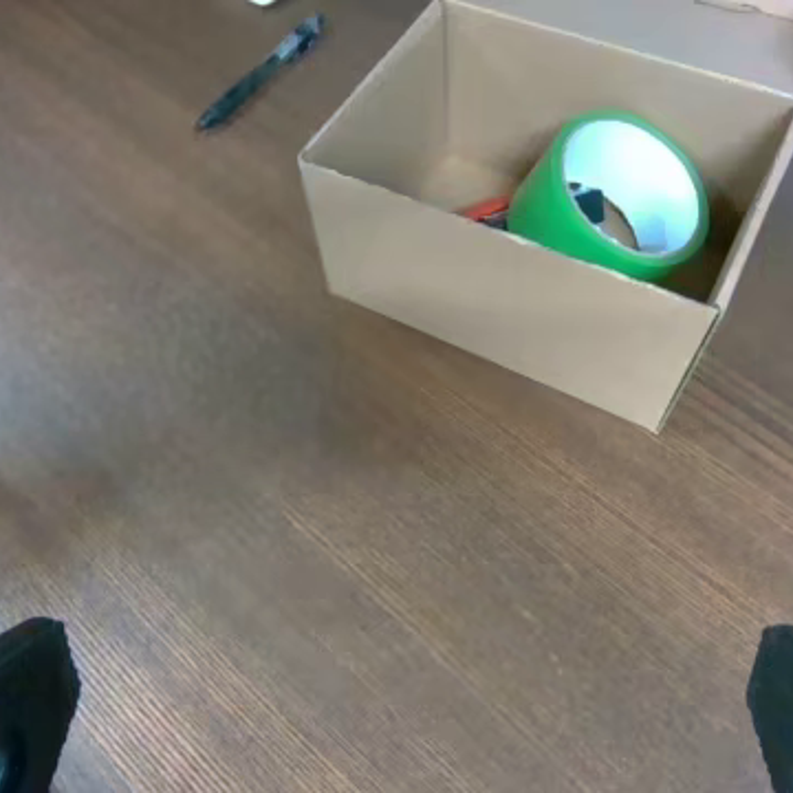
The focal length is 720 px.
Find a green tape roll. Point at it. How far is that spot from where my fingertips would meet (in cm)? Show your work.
Where the fingertips would meet: pixel (412, 656), depth ≈ 9.5 cm
Green tape roll: pixel (613, 155), depth ≈ 36.5 cm
Ahead = object depth - fingertip depth = 36.5 - 9.5 = 27.0 cm
Right of the fingertips ≈ 10.2 cm
Down from the fingertips ≈ -15.7 cm
Straight-line distance = √(ahead² + right² + down²) = √(27.0² + 10.2² + (-15.7)²) = 32.9 cm
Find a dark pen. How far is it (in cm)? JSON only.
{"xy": [296, 45], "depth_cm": 51.2}
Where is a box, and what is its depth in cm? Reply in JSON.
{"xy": [432, 142], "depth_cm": 43.2}
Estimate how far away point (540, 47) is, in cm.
37.5
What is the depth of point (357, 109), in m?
0.36
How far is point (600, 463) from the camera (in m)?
0.34
